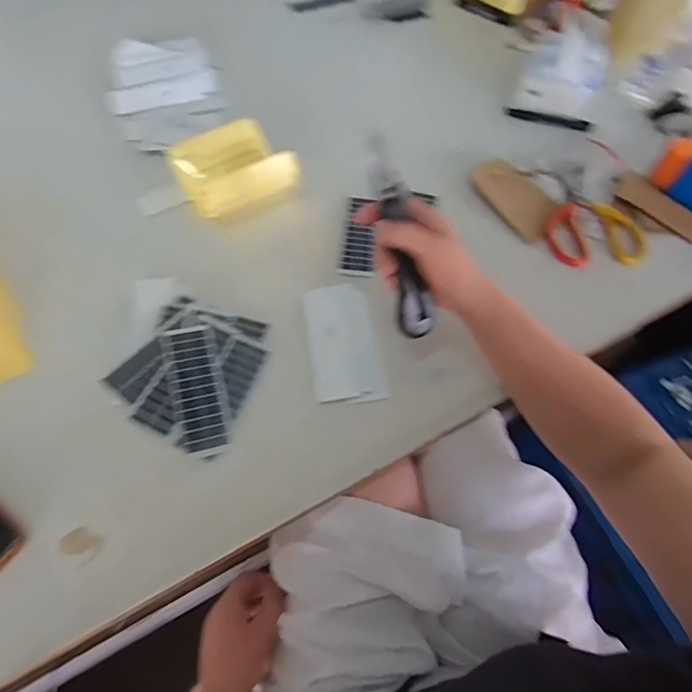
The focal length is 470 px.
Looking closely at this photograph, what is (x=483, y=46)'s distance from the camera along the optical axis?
2.758ft

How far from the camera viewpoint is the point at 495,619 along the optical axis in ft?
1.405

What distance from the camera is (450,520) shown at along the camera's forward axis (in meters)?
0.453

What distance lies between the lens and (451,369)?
464mm

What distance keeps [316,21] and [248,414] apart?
803 mm

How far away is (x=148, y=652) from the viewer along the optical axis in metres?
0.764

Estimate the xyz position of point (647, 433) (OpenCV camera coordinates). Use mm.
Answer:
(245, 71, 381)

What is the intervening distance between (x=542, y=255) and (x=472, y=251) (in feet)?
0.293

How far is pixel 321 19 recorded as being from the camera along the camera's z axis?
0.877m

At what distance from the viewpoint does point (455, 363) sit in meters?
0.463

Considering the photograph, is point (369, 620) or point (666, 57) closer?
point (369, 620)

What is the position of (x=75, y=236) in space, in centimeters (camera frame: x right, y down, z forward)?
(-36.5, -14.8, 63.1)

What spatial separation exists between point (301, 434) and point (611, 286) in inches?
15.83

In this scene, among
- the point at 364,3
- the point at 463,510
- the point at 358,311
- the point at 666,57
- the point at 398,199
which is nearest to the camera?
the point at 398,199

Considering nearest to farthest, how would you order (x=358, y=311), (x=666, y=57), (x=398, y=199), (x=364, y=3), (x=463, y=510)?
1. (x=398, y=199)
2. (x=463, y=510)
3. (x=358, y=311)
4. (x=666, y=57)
5. (x=364, y=3)

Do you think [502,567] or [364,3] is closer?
[502,567]

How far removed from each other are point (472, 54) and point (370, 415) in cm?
75.0

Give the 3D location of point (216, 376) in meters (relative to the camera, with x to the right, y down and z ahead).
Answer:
(-0.128, 0.031, 0.463)

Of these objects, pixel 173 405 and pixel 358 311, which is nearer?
pixel 173 405

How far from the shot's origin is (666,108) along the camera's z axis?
73.2cm

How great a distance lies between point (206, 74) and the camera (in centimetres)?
72.9

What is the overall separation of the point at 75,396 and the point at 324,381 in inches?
11.04

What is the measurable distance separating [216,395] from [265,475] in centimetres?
9.0
